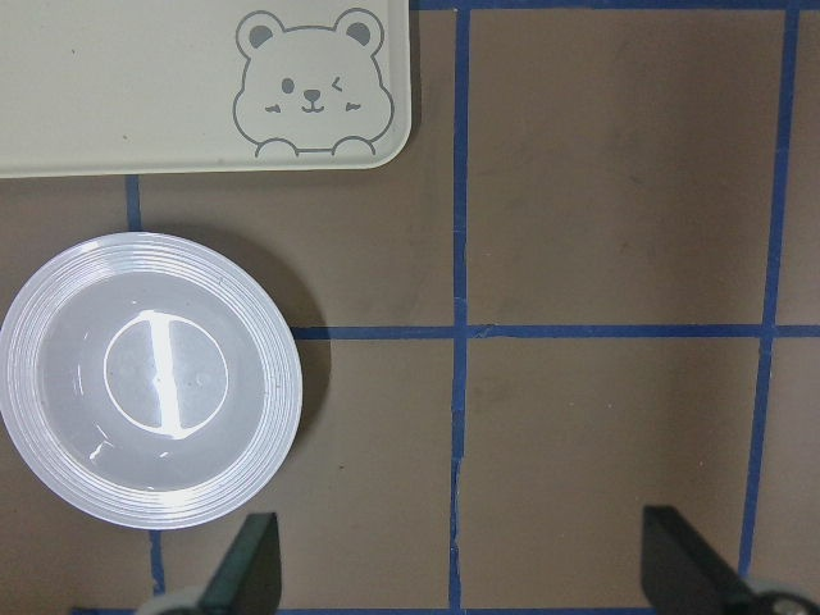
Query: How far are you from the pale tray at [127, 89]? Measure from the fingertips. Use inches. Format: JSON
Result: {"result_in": 16.0}
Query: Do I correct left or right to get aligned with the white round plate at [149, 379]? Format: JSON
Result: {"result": "left"}
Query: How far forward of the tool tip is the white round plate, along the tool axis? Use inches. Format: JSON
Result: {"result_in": 11.6}
